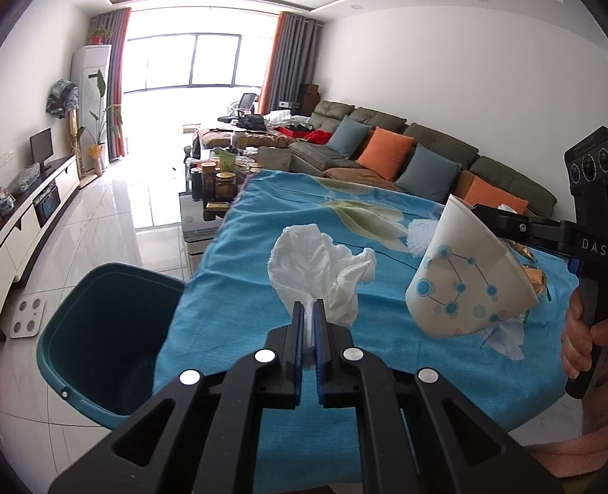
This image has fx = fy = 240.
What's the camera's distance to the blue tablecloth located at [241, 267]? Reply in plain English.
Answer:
In this image, the depth of the blue tablecloth located at [241, 267] is roughly 23.1 centimeters.
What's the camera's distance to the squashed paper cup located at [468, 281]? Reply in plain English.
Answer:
In this image, the depth of the squashed paper cup located at [468, 281] is roughly 12.8 centimeters.
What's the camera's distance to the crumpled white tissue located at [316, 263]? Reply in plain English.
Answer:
In this image, the depth of the crumpled white tissue located at [316, 263] is roughly 13.0 centimeters.
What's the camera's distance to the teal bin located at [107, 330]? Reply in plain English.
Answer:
In this image, the depth of the teal bin located at [107, 330] is roughly 26.3 centimeters.
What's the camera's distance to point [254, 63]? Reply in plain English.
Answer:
In this image, the depth of point [254, 63] is roughly 383.1 centimeters.
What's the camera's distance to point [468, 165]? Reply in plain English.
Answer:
In this image, the depth of point [468, 165] is roughly 142.6 centimeters.
